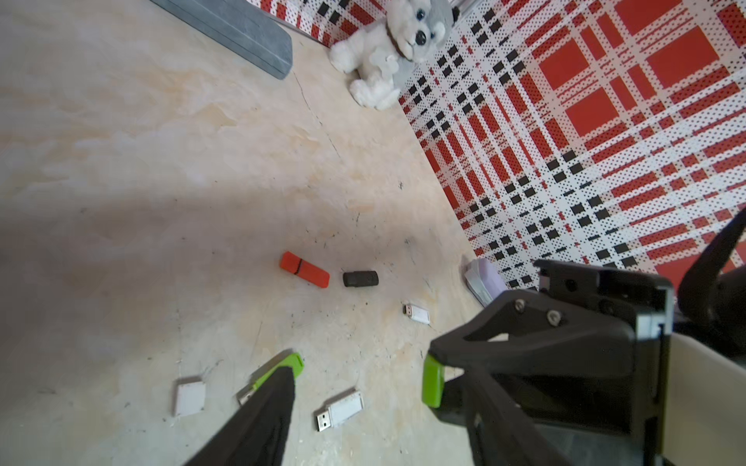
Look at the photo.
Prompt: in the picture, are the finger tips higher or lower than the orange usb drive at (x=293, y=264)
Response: Lower.

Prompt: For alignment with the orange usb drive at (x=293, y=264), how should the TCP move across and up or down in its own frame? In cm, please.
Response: 8.7cm to the left, 6.5cm down.

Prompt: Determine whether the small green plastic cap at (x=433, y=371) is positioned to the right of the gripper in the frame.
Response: Yes.

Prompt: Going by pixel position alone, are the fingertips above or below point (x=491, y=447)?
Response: Above.

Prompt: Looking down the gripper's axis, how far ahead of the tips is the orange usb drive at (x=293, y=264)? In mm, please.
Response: 167mm.

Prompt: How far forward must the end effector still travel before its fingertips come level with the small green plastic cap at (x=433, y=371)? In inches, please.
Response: 0.7in.

